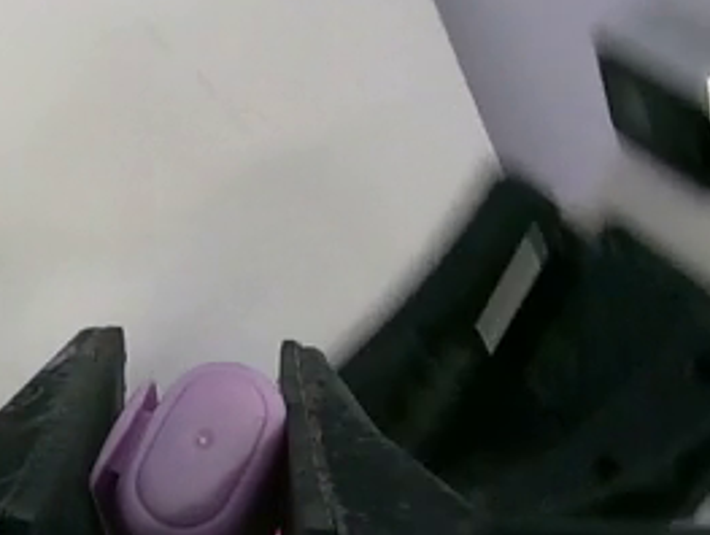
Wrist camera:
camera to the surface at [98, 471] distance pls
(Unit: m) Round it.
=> 0.12 m
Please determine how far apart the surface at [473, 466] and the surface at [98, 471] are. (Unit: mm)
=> 209 mm
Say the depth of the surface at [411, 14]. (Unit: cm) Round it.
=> 77 cm
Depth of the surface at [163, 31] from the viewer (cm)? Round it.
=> 58 cm
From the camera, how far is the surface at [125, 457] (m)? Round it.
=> 0.12 m
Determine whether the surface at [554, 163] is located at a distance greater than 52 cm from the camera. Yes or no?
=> yes
